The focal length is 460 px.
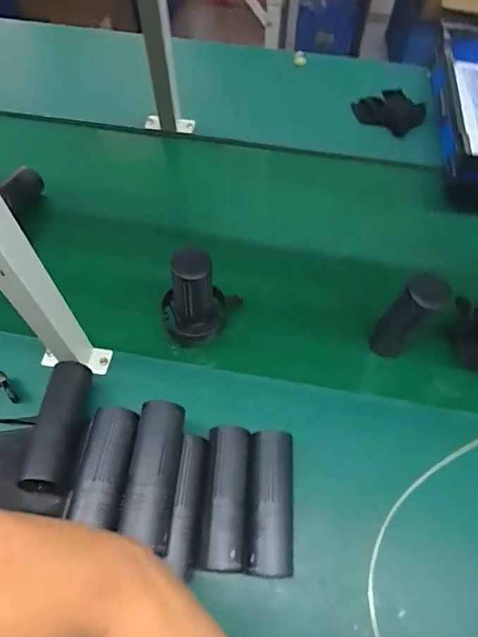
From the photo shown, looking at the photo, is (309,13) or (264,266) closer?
(264,266)

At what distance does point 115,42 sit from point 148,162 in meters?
0.488

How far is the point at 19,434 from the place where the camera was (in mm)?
599

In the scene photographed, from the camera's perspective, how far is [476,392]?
0.684m

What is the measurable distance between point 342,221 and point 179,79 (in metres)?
0.663

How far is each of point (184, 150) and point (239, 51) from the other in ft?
1.489

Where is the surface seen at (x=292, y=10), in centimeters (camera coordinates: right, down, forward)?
(24.7, -141.2, 210.1)

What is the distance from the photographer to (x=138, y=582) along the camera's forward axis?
0.282m

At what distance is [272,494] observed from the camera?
1.810ft

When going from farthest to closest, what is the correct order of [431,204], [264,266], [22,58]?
1. [22,58]
2. [431,204]
3. [264,266]

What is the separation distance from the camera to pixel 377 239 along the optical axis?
984 mm

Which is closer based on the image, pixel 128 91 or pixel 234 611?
pixel 234 611

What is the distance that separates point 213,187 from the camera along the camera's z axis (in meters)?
1.040

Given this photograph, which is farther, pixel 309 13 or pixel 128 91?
pixel 309 13

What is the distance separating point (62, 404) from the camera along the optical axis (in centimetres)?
61.5

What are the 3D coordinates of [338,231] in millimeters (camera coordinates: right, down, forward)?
(220, -194, 1021)

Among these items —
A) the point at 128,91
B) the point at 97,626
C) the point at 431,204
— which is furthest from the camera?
the point at 128,91

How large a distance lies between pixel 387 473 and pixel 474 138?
0.612 metres

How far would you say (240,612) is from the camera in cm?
53.8

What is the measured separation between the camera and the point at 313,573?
555mm

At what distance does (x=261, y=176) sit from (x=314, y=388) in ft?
1.795

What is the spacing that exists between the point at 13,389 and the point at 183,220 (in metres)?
0.563

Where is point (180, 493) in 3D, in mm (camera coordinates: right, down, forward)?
(-69, 208, 545)
